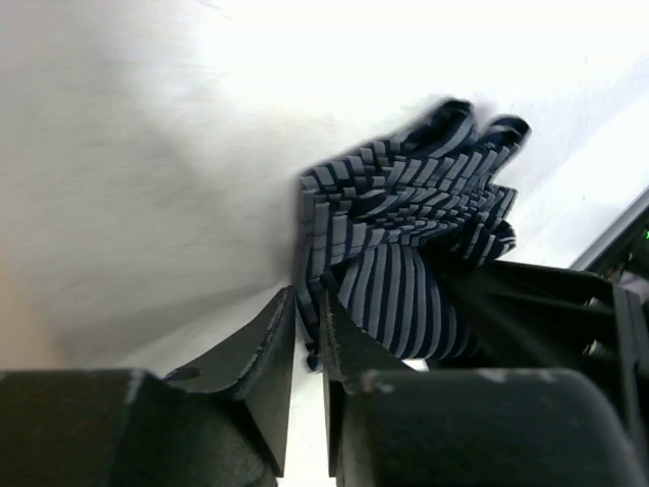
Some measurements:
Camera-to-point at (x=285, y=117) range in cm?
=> 12.5
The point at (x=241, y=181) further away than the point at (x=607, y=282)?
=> Nope
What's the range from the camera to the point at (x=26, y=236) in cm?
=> 9.9
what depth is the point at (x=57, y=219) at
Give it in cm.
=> 10.1
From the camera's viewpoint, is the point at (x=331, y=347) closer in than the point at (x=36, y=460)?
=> Nope
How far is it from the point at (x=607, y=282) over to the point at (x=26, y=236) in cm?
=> 19.8
